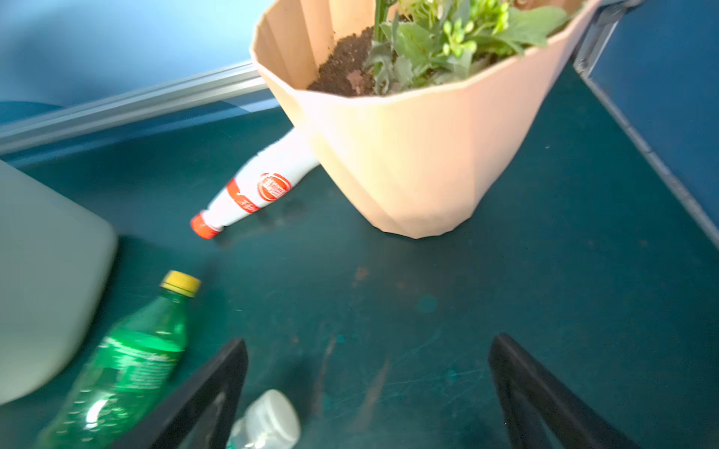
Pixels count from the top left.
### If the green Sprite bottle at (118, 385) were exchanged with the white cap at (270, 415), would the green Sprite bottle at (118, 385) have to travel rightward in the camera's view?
yes

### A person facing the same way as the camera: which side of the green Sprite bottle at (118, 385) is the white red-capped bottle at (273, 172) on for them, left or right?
right

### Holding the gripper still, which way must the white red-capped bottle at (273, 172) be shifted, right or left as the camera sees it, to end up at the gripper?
right

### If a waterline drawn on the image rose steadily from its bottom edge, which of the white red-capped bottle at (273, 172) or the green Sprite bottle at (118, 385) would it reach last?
the white red-capped bottle

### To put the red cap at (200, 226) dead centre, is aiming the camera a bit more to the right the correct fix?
no

